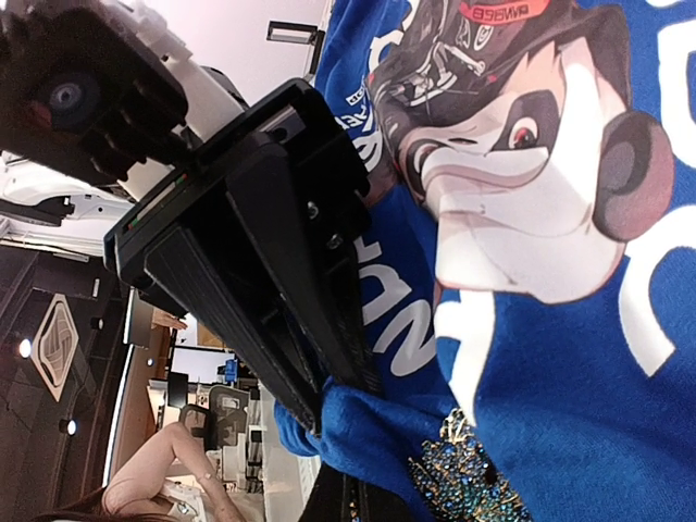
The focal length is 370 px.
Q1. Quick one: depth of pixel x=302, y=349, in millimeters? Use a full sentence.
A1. Pixel x=302, y=349 sits 114 mm from the camera.

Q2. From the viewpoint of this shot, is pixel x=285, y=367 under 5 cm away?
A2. No.

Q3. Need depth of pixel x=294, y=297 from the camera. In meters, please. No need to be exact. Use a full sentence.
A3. The camera sees pixel x=294, y=297 at a depth of 0.09 m.

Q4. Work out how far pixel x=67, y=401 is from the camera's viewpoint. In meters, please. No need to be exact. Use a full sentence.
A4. Pixel x=67, y=401 lies at roughly 3.18 m from the camera.

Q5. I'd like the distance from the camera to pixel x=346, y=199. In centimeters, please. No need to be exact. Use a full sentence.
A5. The range from the camera to pixel x=346, y=199 is 15 cm.

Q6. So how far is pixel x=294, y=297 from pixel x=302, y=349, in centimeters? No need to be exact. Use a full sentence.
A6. A straight line from pixel x=294, y=297 to pixel x=302, y=349 would be 3 cm long.

